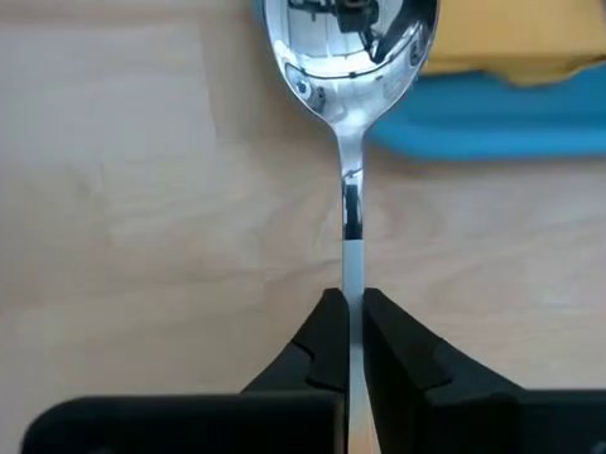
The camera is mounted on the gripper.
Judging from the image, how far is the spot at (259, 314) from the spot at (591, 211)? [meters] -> 0.155m
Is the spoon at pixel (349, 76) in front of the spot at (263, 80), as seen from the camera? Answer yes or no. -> yes
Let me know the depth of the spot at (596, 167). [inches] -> 7.2in
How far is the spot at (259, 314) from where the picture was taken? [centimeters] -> 14.8cm
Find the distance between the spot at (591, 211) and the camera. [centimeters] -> 18.1cm
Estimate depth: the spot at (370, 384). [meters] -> 0.087m
